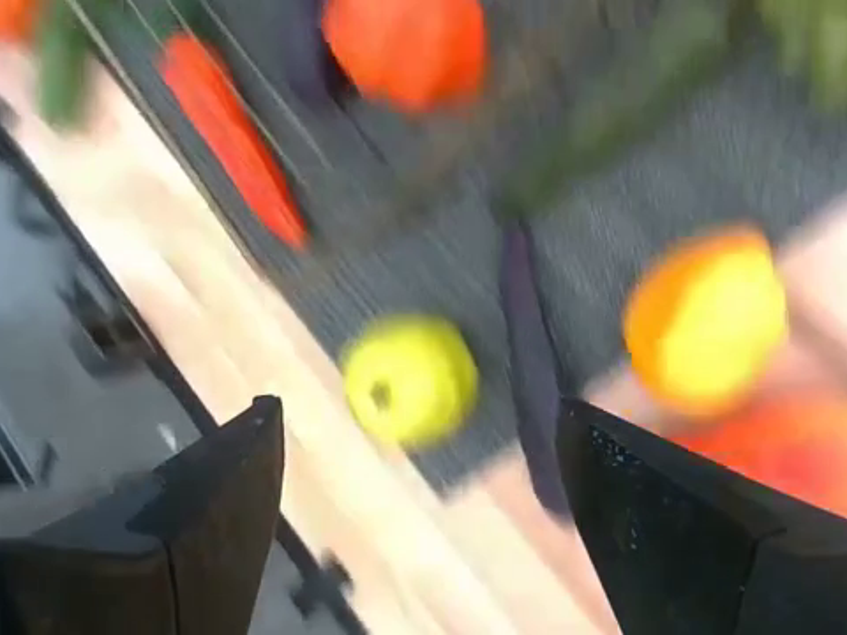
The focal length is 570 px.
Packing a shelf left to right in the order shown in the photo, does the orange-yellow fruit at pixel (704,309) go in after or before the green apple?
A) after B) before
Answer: A
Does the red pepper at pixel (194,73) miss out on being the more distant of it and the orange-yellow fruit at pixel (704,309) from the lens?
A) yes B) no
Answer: B
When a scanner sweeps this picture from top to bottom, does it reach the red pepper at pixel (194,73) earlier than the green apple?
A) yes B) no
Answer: A
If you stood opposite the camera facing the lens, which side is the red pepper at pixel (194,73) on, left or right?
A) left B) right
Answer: B
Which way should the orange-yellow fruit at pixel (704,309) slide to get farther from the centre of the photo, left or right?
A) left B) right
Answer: B
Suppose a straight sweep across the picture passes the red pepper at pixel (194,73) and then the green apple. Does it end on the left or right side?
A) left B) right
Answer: B
